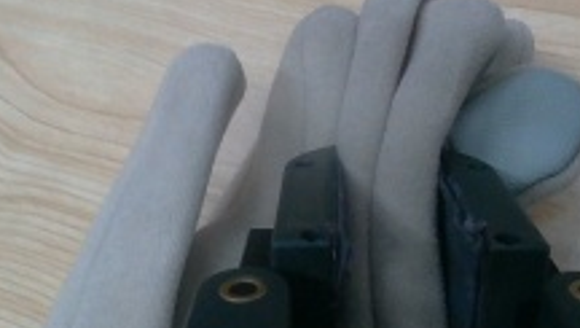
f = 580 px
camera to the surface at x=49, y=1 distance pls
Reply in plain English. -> The camera's distance to the surface at x=49, y=1 comes out to 204 mm.
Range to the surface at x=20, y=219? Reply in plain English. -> Along the camera's viewing axis, the surface at x=20, y=219 is 163 mm out.
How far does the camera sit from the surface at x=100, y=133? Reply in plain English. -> From the look of it, the surface at x=100, y=133 is 169 mm from the camera.
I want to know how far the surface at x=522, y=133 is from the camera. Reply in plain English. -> In camera coordinates, the surface at x=522, y=133 has a depth of 100 mm.
